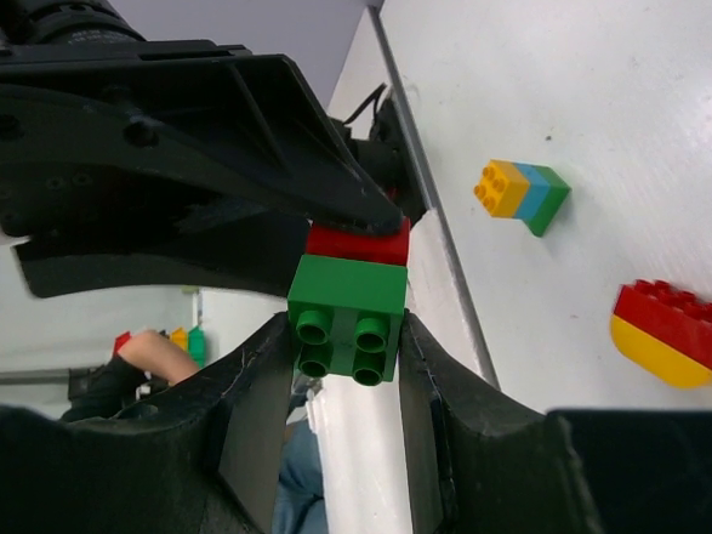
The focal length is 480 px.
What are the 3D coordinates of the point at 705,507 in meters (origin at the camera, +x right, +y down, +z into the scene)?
(0.022, 0.015, 0.029)

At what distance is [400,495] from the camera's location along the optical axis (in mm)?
612

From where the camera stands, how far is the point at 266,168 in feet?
0.48

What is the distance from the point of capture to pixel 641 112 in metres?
0.30

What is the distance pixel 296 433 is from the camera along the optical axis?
107.4 centimetres

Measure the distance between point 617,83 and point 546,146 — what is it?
7.3 cm

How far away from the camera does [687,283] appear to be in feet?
0.89

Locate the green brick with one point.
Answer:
[349,295]

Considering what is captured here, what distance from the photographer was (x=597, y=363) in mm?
329

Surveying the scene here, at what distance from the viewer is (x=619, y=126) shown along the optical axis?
1.032 ft

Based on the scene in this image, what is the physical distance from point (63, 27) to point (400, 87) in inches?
20.13

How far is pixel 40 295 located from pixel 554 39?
38.7 centimetres

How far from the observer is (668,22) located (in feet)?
0.93

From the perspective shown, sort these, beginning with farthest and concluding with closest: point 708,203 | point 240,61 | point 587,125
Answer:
point 587,125
point 708,203
point 240,61

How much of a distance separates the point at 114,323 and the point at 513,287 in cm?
279.7

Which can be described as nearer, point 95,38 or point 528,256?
point 95,38

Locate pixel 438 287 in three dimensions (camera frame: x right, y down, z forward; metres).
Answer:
(0.091, 0.022, 0.524)

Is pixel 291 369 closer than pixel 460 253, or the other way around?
pixel 291 369
